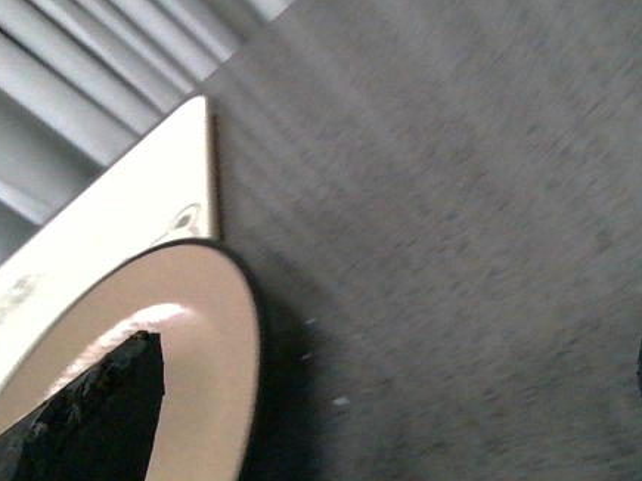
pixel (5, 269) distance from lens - 0.64 m.
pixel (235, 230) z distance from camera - 0.37 m.
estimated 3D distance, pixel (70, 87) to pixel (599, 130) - 0.53 m.
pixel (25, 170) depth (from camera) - 0.64 m.
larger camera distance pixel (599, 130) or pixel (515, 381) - Pixel (599, 130).
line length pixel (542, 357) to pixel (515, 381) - 0.01 m.
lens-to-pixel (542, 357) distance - 0.19 m.
